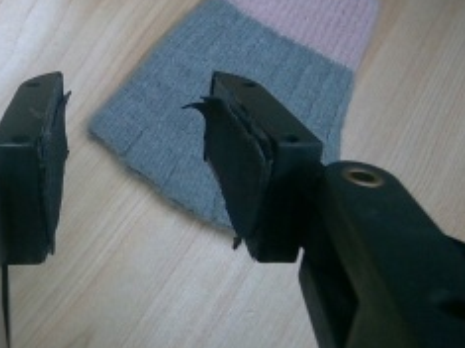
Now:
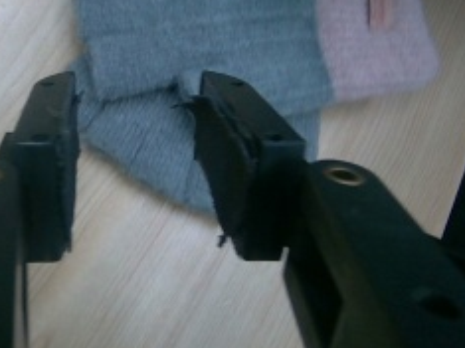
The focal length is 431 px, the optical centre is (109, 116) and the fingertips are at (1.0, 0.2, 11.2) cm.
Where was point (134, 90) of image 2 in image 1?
[168, 119]
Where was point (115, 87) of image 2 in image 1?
[152, 117]
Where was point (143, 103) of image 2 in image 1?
[176, 131]
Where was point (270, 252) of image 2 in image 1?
[285, 253]
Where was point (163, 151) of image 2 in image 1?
[193, 174]
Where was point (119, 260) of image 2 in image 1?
[152, 271]
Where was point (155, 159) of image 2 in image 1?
[186, 181]
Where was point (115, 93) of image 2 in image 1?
[152, 122]
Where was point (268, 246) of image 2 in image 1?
[283, 248]
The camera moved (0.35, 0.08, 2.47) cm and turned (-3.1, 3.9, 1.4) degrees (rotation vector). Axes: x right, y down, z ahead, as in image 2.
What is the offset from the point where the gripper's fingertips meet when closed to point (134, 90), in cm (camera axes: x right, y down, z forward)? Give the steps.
In image 1: (168, 119)
Lens distortion: small
With the camera's turn undone = (168, 119) rotated by (3.1, -3.9, -1.4) degrees = (138, 95)
Parallax in y = 95 − 90 = 5 px, too small to triangulate
Estimated depth ≈ 17.4 cm
Right of the camera = (x − centre x) × depth / focal length = (134 − 109) × 17.4 / 431 = 1.0 cm
Down from the camera = (y − centre y) × depth / focal length = (90 − 116) × 17.4 / 431 = -1.0 cm
Offset = (right, down, depth) − fingertips = (1.0, -1.0, 17.4) − (1.0, 0.2, 11.2) = (0.0, -1.2, 6.2) cm
Would closing now pinch that exact spot? no
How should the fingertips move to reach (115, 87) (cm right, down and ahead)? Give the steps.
In image 1: (152, 117)
Lens distortion: small
With the camera's turn undone = (152, 117) rotated by (3.1, -3.9, -1.4) degrees = (122, 93)
Parallax in x = 122 − 115 = 7 px, too small to triangulate
Estimated depth ≈ 17.2 cm
Right of the camera = (x − centre x) × depth / focal length = (115 − 109) × 17.2 / 431 = 0.2 cm
Down from the camera = (y − centre y) × depth / focal length = (87 − 116) × 17.2 / 431 = -1.2 cm
Offset = (right, down, depth) − fingertips = (0.2, -1.2, 17.2) − (1.0, 0.2, 11.2) = (-0.8, -1.4, 6.0) cm
Would closing now pinch that exact spot? no
